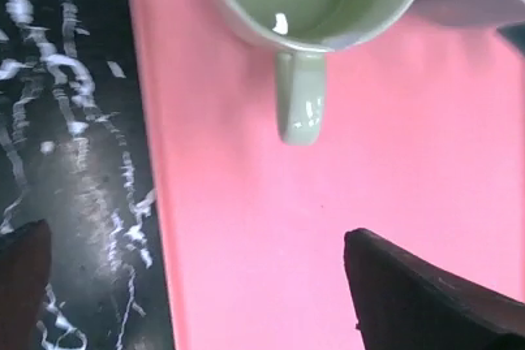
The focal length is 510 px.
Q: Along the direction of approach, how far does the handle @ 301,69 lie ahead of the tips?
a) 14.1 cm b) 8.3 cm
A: b) 8.3 cm
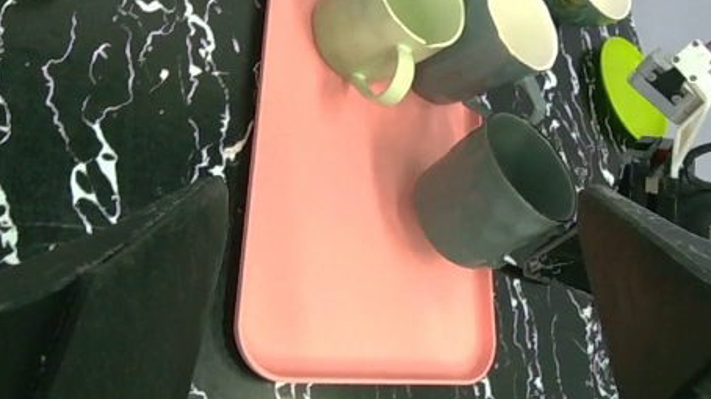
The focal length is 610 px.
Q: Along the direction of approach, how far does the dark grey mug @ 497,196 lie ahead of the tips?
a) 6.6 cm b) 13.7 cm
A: b) 13.7 cm
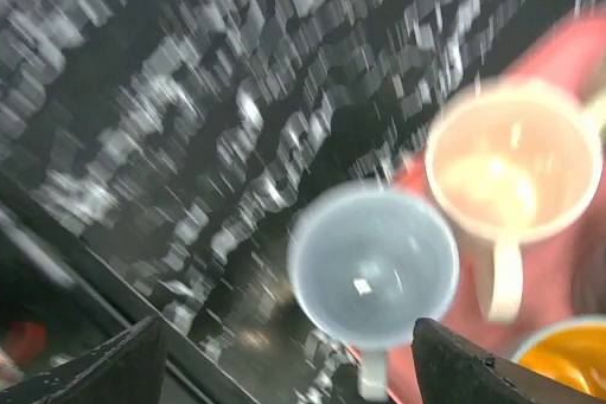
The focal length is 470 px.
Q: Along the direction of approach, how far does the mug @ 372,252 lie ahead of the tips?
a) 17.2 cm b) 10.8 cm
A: b) 10.8 cm
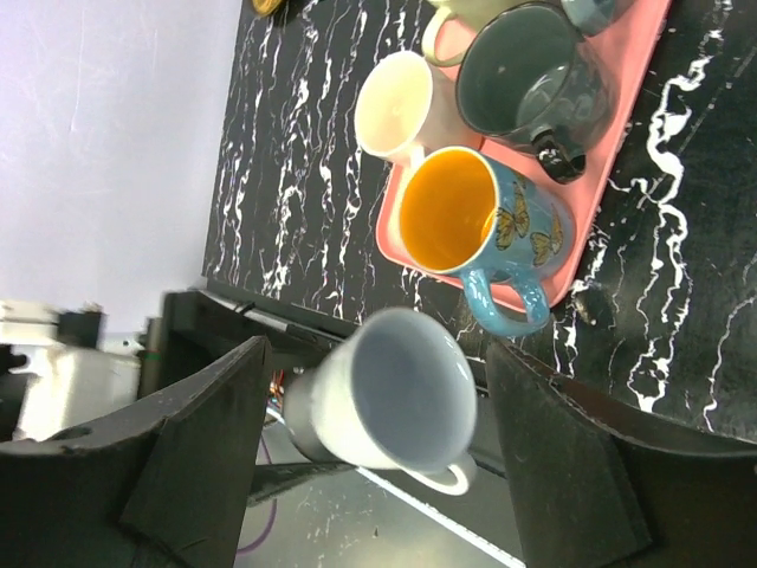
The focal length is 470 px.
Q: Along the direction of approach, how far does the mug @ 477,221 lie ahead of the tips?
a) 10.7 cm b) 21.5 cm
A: b) 21.5 cm
